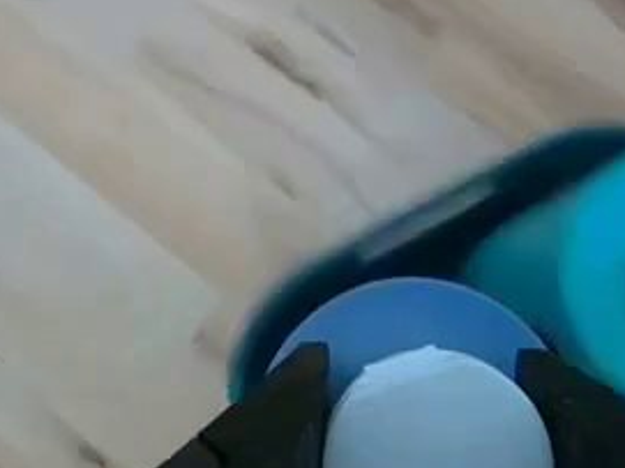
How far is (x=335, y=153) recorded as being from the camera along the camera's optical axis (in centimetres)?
28.1

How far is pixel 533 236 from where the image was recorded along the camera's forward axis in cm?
16.1

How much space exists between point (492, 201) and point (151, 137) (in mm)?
136

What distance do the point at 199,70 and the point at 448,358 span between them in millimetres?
220

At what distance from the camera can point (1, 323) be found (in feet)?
0.894

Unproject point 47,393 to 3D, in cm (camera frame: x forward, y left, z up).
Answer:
(26.9, 9.4, -5.7)

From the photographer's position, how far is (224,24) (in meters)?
0.287

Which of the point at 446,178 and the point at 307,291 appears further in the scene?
the point at 446,178

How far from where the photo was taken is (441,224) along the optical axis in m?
0.206

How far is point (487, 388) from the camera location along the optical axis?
8.5 cm

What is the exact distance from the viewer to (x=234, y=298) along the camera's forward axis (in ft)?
0.898

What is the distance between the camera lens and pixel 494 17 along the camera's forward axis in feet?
0.944

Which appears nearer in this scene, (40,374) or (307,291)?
(307,291)

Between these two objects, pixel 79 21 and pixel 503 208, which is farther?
pixel 79 21

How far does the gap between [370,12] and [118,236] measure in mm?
127

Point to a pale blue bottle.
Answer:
(356, 326)

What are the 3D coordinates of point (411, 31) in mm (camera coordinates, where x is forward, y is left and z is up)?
(287, -38, 78)

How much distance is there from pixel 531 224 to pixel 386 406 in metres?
0.097
